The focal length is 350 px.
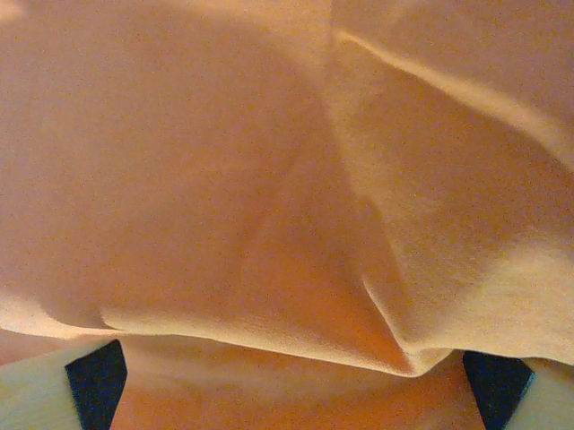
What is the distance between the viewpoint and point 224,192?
0.315ft

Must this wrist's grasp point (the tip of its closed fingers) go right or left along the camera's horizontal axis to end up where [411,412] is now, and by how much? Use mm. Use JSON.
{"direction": "right", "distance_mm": 34}

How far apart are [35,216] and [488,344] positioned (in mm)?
134

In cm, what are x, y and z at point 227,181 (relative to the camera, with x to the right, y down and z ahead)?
(-1.7, -0.9, 9.6)

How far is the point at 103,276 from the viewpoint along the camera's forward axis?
10.2 centimetres

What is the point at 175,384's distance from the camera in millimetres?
123

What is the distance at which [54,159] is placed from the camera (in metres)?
0.11

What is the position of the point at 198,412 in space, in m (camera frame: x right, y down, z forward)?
(-0.031, 0.068, 0.119)

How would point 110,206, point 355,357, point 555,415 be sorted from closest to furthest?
1. point 555,415
2. point 355,357
3. point 110,206

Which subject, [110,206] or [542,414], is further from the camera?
[110,206]

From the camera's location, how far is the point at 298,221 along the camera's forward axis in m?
0.09

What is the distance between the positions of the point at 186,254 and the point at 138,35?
0.07 m

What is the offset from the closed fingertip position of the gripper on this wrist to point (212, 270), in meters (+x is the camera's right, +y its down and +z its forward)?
(-0.023, -0.022, 0.001)

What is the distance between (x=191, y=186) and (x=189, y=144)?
0.47 inches

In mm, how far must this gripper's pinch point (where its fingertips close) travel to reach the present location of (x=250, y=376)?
29

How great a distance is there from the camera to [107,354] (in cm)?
8.6

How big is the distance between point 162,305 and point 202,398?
1.79 inches

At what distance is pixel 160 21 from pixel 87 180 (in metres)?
0.05

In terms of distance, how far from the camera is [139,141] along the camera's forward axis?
4.03 inches

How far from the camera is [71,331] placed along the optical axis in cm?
10.4

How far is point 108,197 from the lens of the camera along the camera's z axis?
10.6 cm

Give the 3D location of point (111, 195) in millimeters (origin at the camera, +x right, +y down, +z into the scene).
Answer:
(-54, -6, 106)

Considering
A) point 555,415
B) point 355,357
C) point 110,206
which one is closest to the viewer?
point 555,415

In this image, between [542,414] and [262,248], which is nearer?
[542,414]

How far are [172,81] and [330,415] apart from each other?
0.368 feet

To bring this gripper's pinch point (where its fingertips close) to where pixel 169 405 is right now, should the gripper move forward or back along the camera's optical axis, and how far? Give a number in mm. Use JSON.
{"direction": "forward", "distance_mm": 28}
